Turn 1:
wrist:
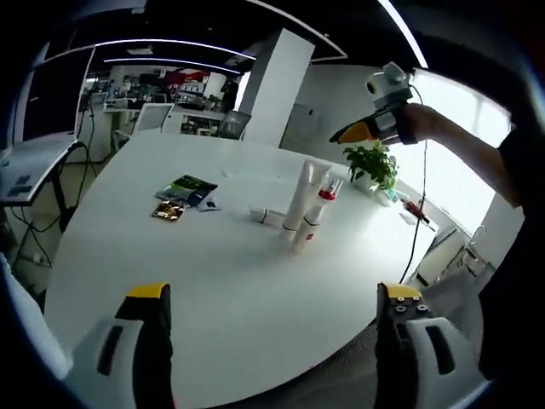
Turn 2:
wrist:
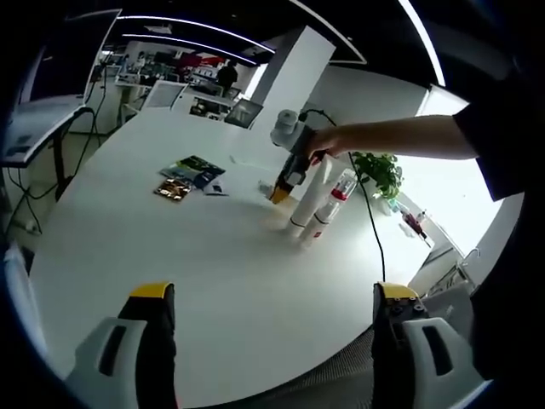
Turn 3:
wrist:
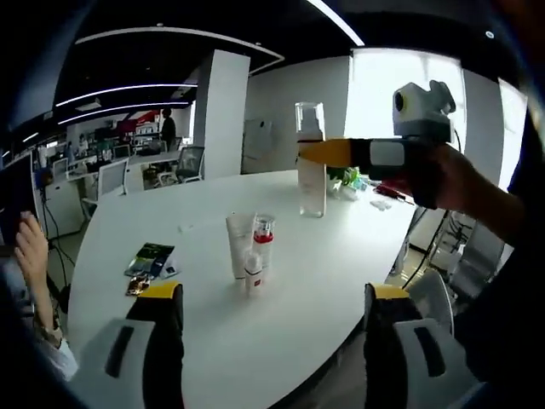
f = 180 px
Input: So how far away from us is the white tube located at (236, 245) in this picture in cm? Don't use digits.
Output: Thirty-four centimetres.
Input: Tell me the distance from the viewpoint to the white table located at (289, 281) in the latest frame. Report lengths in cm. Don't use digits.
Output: Forty-two centimetres.
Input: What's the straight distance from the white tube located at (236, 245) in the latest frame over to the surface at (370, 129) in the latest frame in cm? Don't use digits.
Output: Two hundred fifty-two centimetres.
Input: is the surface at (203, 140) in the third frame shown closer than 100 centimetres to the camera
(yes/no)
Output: No.
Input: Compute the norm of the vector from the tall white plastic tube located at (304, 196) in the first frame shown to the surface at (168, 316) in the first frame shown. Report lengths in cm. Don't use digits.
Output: Thirty-one centimetres.
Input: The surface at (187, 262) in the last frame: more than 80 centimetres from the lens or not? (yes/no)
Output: No.
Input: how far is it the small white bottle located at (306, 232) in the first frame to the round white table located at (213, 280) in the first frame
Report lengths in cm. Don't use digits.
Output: Nineteen centimetres.
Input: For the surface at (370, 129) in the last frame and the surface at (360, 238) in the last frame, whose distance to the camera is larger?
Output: The surface at (370, 129) in the last frame.
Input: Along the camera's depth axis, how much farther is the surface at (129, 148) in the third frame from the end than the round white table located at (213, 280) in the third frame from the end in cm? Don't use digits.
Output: Thirty centimetres.
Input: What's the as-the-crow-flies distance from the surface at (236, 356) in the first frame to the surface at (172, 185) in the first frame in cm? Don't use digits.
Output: Forty-three centimetres.
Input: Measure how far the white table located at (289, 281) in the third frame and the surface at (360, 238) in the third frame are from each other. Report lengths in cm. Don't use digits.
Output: Thirty-seven centimetres.
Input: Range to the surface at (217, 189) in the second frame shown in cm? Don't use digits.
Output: Forty centimetres.
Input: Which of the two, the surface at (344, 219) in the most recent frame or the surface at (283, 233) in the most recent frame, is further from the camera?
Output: The surface at (344, 219) in the most recent frame.
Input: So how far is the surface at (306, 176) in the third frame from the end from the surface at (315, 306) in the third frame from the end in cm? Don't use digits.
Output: Twenty-three centimetres.
